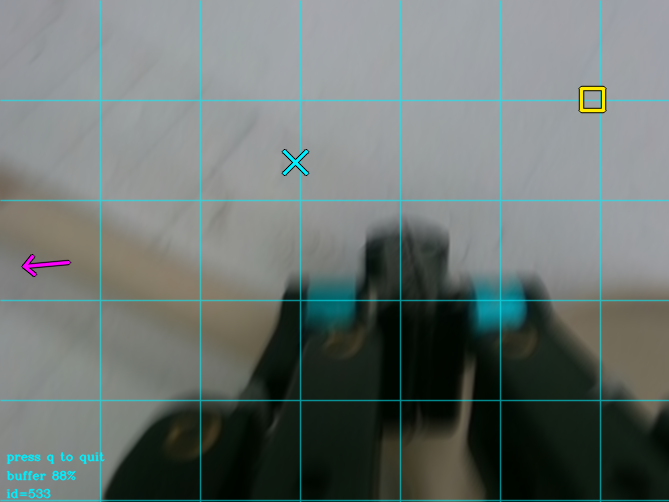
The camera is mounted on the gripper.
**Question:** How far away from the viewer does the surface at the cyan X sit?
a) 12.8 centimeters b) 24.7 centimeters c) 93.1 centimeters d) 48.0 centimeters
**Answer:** a)

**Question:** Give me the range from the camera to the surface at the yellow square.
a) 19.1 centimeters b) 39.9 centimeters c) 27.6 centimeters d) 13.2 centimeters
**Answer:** d)

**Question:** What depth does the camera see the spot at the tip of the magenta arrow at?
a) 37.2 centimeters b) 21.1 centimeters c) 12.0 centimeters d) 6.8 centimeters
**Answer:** c)

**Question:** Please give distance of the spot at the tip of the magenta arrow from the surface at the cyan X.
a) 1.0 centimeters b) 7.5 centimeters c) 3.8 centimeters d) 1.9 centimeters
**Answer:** b)

